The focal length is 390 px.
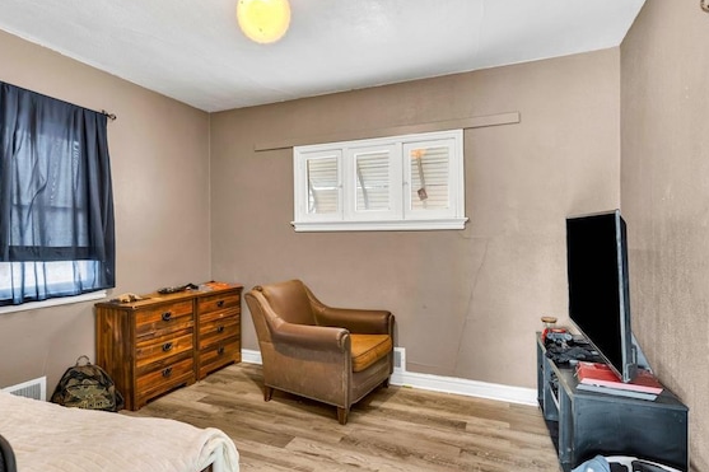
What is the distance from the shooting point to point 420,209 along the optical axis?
327 centimetres

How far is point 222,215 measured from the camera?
402cm

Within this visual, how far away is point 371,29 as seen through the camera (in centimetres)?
246

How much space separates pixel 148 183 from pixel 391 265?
89.8 inches

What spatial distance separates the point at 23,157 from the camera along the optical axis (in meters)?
2.36

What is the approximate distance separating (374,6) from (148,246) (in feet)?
8.78

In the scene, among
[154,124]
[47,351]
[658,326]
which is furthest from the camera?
[154,124]

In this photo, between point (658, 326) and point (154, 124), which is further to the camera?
point (154, 124)

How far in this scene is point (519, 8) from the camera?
227 centimetres

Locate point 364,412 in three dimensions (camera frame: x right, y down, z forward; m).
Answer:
(0.07, 1.26, 2.80)

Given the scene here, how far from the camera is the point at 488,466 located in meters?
2.18

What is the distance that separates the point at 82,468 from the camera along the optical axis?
1.04 m

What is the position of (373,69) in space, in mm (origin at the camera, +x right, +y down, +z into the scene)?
(147, -1333, 3058)

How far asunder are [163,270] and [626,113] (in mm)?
3824

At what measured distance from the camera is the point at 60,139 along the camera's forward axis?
259 cm

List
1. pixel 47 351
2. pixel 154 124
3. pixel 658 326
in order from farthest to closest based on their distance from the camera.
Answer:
pixel 154 124 > pixel 47 351 > pixel 658 326

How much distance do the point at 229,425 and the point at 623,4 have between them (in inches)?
139

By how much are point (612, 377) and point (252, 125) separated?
11.5 feet

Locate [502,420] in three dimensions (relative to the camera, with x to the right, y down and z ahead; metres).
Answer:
(1.00, 1.25, 2.71)

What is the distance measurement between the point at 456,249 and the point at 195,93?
2741 millimetres

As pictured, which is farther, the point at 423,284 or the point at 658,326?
the point at 423,284

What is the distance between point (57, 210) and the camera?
2573mm
